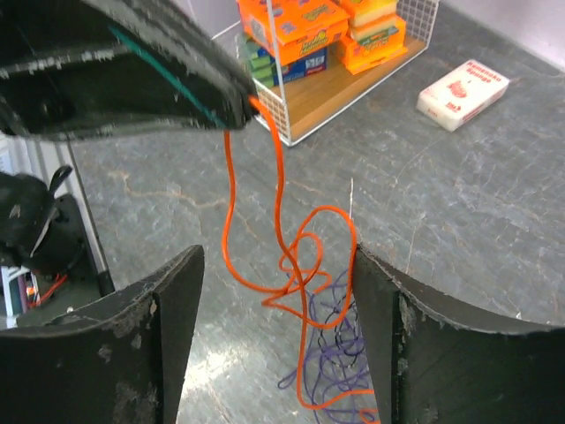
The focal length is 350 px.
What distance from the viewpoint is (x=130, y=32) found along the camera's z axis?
88mm

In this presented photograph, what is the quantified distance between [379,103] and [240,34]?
240mm

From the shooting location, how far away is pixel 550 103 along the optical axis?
48.4 cm

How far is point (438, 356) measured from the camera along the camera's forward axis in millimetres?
69

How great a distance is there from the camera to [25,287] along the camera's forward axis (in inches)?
17.29

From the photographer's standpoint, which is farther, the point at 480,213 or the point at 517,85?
the point at 517,85

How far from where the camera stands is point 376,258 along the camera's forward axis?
0.416 ft

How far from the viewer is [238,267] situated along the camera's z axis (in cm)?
41.8

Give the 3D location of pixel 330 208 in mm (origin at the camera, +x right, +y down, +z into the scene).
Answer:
(62, -5, 435)

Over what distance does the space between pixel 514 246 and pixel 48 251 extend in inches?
21.02

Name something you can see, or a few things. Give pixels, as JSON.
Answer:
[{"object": "orange cable", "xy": [296, 265]}]

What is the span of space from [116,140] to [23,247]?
0.849ft

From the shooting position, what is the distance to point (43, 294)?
0.419 m

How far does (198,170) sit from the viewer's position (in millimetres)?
501

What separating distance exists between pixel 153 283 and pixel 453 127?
0.480 meters

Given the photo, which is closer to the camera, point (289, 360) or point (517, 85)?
point (289, 360)

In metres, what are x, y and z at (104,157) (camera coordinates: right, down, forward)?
(-0.276, -0.086, 0.537)

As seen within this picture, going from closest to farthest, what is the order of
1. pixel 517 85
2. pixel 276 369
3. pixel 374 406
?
pixel 374 406 → pixel 276 369 → pixel 517 85
